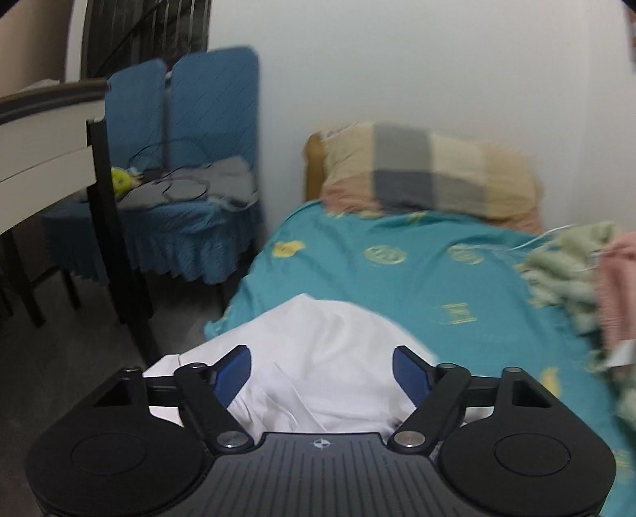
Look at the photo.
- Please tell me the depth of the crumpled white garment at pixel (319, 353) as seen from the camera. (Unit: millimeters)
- 251 mm
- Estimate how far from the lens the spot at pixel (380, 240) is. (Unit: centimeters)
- 61.8 cm
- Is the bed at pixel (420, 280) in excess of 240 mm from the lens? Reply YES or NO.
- YES
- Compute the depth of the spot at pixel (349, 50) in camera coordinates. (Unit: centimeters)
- 86.2 cm
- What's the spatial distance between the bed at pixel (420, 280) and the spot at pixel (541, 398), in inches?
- 17.2 in
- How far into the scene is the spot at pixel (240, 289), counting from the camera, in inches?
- 18.6 in
